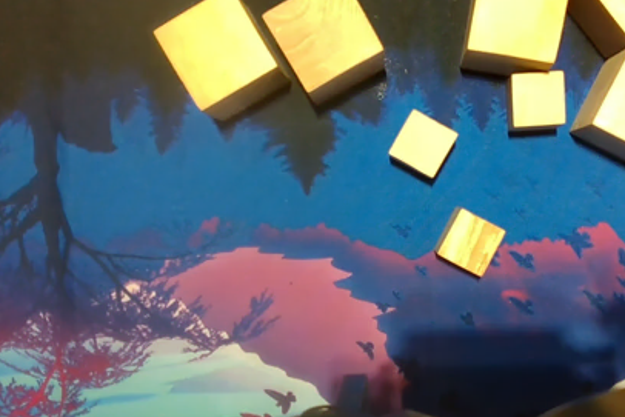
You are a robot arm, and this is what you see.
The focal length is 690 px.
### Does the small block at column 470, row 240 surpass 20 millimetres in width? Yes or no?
Yes.

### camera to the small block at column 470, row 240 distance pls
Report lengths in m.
0.397 metres.

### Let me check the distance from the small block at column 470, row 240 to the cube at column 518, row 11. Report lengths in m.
0.128 metres.

